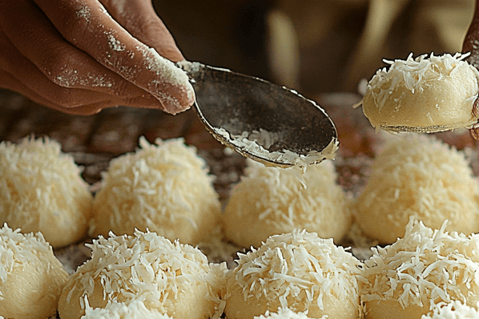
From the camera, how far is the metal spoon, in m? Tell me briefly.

Estimated at 0.584 metres.

